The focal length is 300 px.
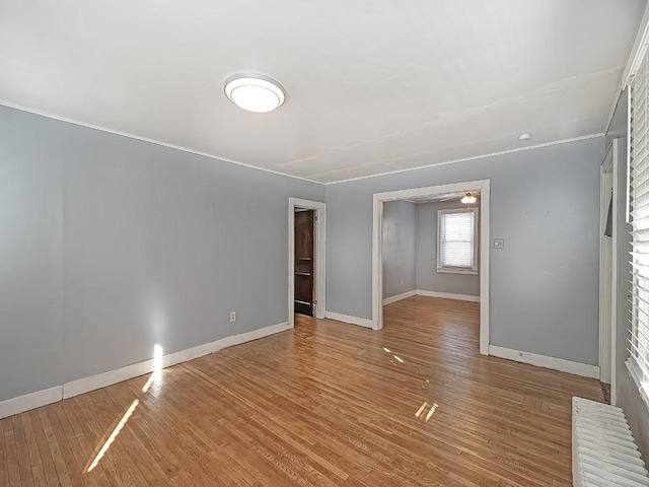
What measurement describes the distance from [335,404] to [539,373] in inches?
91.5

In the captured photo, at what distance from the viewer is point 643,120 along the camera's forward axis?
1.48m

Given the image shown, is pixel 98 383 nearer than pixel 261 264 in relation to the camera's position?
Yes

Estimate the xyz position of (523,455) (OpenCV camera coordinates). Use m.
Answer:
(1.33, 1.41, 2.00)

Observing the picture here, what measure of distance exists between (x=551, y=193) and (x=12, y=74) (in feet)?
16.0

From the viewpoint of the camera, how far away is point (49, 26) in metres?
1.54

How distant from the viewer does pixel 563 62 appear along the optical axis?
183 cm

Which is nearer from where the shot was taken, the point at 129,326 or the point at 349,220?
the point at 129,326

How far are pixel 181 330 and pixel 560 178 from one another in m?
4.68

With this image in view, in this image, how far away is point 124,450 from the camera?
2.03 meters

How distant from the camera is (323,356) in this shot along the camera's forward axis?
12.2 feet

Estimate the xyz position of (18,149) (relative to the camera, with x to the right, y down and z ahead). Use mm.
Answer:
(-2547, -782, 2488)

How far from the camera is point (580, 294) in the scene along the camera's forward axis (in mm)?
3215

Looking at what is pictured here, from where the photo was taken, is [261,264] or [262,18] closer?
[262,18]

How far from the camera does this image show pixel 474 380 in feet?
10.1

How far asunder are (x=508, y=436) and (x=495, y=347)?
172 centimetres

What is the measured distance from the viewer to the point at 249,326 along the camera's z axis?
431 cm

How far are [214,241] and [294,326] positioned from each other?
2037 mm

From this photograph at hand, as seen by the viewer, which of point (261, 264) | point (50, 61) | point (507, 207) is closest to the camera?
point (50, 61)

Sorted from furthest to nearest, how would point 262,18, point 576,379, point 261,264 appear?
1. point 261,264
2. point 576,379
3. point 262,18

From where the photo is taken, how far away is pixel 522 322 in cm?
355

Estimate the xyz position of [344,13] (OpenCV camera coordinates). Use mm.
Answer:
(95, -1103, 1435)

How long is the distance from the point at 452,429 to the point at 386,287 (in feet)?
15.1
